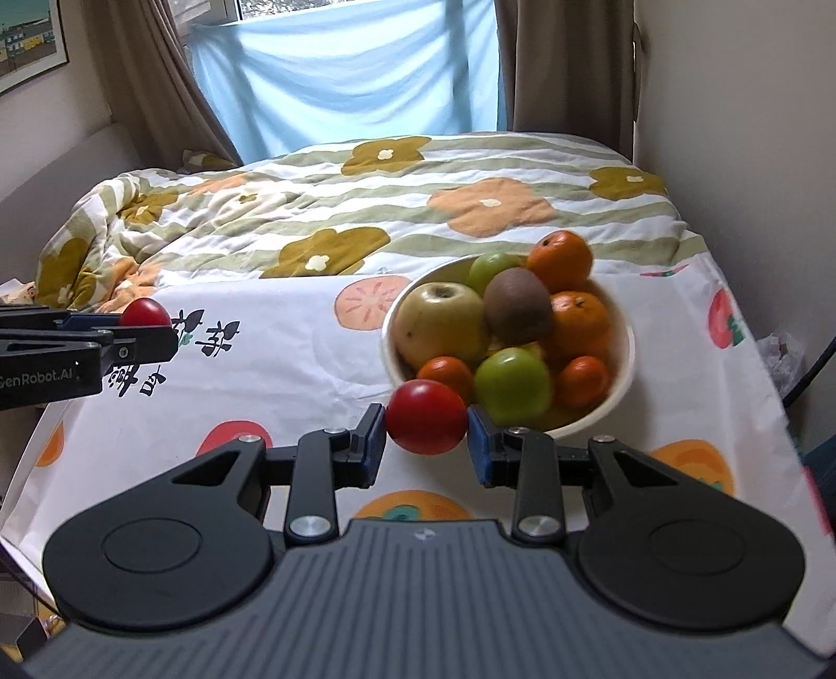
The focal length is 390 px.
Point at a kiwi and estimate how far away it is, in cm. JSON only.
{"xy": [517, 308], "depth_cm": 26.1}
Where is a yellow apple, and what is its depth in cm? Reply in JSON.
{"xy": [439, 324], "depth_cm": 26.8}
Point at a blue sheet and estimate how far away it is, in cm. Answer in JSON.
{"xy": [344, 78], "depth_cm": 134.3}
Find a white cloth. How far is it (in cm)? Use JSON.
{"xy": [293, 376], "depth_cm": 32.4}
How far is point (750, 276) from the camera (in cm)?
69.0
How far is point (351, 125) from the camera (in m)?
1.478
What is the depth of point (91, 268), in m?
0.791
